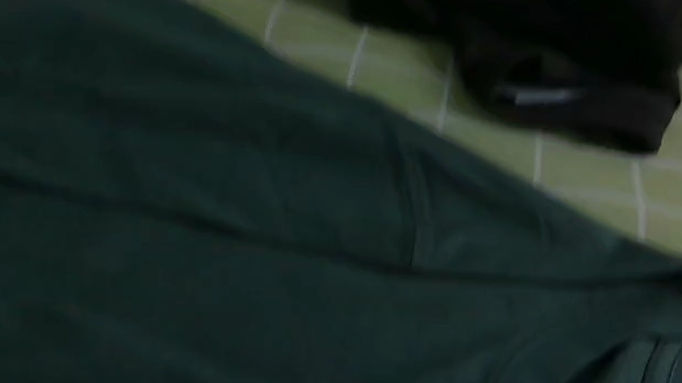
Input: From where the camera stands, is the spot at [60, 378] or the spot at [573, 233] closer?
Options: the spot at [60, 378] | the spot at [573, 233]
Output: the spot at [60, 378]
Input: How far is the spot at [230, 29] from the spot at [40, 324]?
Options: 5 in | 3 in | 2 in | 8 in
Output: 8 in
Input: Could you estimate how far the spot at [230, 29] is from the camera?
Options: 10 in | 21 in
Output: 21 in
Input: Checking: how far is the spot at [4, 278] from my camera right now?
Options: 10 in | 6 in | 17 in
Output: 17 in
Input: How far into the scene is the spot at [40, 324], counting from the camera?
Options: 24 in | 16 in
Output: 16 in
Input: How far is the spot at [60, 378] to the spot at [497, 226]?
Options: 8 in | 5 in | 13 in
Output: 8 in
